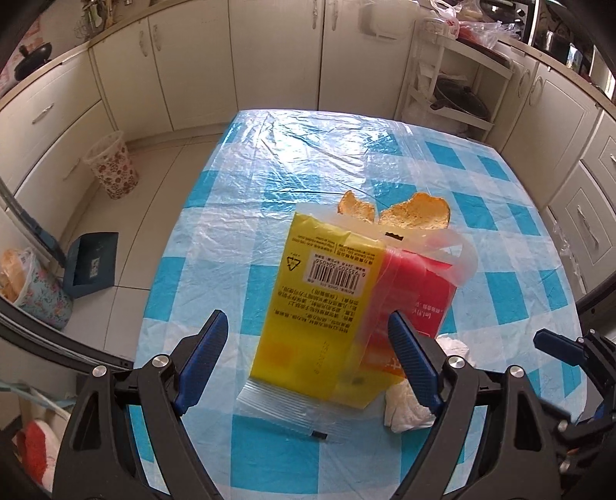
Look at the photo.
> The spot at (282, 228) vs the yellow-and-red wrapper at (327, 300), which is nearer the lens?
the yellow-and-red wrapper at (327, 300)
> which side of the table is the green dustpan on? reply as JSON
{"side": "left", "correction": "the dustpan is dark blue-grey, not green"}
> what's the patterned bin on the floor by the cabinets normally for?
holding trash
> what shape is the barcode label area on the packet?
rectangular
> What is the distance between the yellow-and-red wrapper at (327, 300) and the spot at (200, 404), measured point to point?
11.1 cm
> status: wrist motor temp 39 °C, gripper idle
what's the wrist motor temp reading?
39 °C
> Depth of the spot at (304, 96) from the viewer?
88.4 cm
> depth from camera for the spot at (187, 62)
67.6 cm
